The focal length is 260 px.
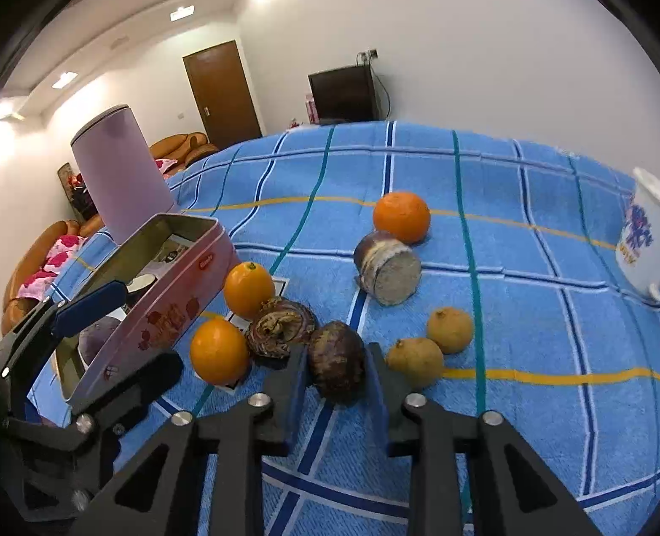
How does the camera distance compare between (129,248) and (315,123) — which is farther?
(315,123)

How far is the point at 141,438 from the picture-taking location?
10.9 centimetres

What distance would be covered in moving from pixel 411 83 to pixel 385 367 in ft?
5.351

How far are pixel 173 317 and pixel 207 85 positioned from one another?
4455mm

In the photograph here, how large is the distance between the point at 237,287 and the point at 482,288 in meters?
0.163

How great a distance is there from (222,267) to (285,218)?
0.091 m

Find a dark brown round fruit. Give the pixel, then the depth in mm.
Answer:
[338,360], 105 mm

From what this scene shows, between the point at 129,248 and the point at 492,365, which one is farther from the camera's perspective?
the point at 129,248

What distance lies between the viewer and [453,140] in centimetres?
24.4

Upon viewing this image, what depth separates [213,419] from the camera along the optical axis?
0.067m

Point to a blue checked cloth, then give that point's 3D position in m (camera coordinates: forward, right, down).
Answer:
(521, 297), at (0.140, 0.130, 0.018)

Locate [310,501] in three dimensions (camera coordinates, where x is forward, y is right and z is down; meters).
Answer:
(0.081, -0.010, 0.105)

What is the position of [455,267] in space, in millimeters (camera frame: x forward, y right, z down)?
(174, 92, -1)

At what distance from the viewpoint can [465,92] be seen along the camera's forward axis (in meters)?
0.941

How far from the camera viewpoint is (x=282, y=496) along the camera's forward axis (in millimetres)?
83

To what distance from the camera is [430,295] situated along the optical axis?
161mm

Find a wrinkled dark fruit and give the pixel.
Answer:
[282, 329]

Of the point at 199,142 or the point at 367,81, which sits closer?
the point at 367,81

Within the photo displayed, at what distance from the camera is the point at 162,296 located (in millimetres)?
157

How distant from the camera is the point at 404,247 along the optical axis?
0.151m
